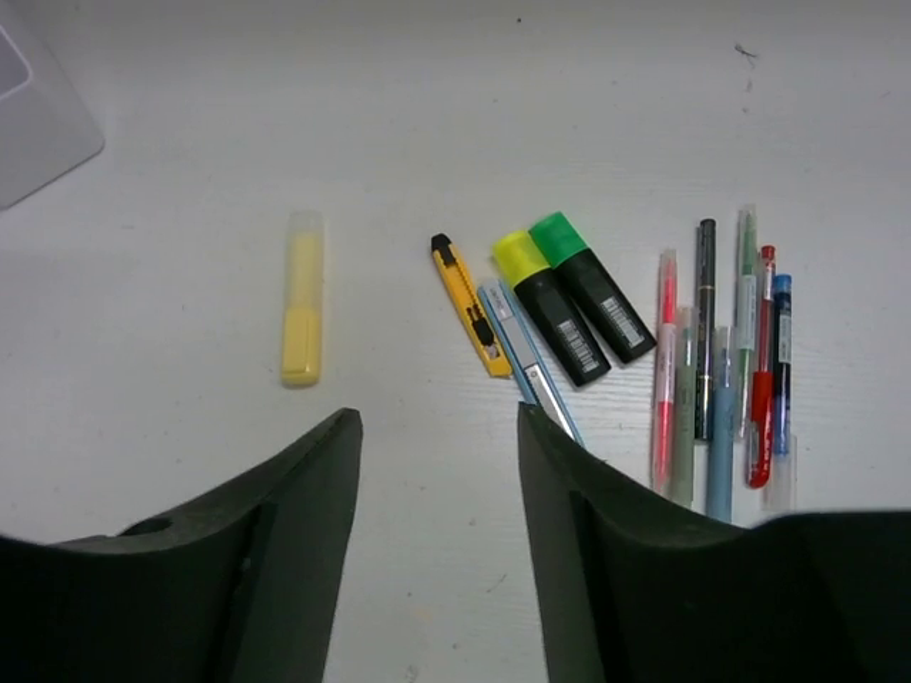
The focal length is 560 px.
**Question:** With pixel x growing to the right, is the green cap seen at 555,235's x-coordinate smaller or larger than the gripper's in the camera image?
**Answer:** Larger.

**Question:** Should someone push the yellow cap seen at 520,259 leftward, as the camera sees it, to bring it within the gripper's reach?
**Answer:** Yes.

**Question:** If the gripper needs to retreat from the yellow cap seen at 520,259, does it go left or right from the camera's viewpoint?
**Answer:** Left.

